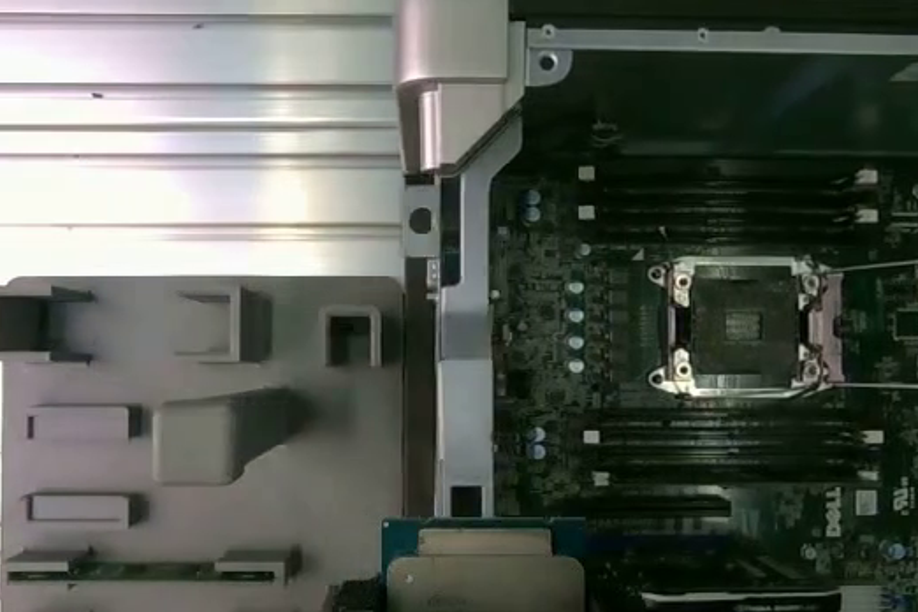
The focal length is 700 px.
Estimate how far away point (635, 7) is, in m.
0.22
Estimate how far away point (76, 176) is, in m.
0.39
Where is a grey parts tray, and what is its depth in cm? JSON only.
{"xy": [204, 428], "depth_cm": 24.1}
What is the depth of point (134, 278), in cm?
38.0
